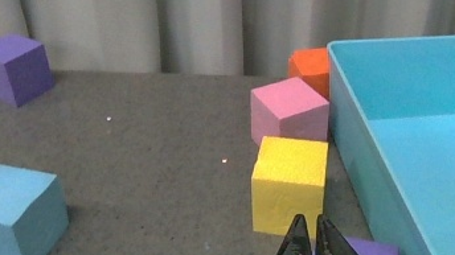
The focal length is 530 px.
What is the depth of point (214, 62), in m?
0.701
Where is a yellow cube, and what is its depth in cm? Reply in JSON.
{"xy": [289, 173], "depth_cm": 42.2}
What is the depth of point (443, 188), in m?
0.506
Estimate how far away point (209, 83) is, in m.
0.680
